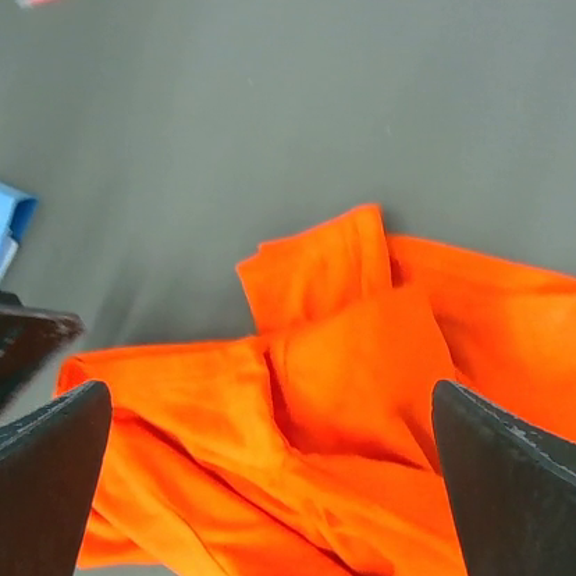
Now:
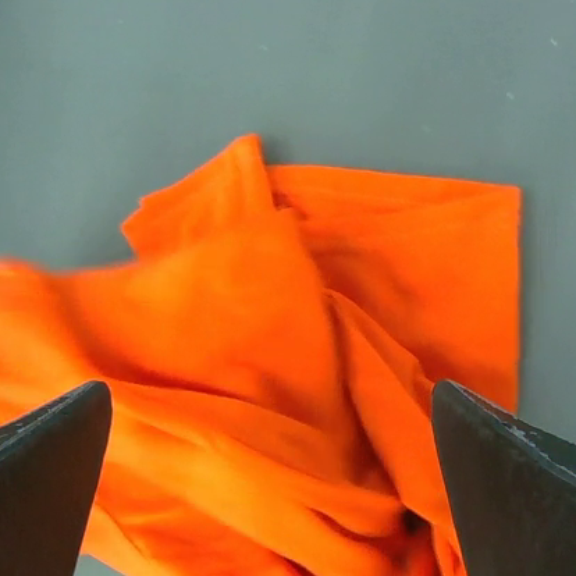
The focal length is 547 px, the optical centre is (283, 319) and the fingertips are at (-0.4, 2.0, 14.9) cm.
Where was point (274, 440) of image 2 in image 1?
[389, 486]
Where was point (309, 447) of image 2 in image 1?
[425, 492]
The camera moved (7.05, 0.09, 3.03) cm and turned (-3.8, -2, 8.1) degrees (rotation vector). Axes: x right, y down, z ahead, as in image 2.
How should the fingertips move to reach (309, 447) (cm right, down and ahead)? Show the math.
In image 1: (425, 492)
Lens distortion: small
Without the rotation = (425, 492) rotated by (3.8, 2, -8.1) degrees = (463, 432)
Shift in x = 463 - 309 = 154 px
Pixels from centre = 463 - 283 = 180 px
Depth = (focal length · move right - pixels from centre · move ahead) / shift = (547 · 7.05 - 180 · 3.03) / 154 = (3856.35 - 545.4) / 154 = 3310.95 / 154 = 21.5 cm
Right of the camera = (x - centre x) · depth / focal length = (309 - 283) · 21.5 / 547 = 1.0 cm
Down from the camera = (y - centre y) · depth / focal length = (447 - 319) · 21.5 / 547 = 5.0 cm
From the fingertips = (right, down, depth) - fingertips = (1.0, 5.0, 21.5) - (-0.4, 2.0, 14.9) = (1.4, 3.0, 6.6) cm
If I closed now, would that point be between the fingertips? no
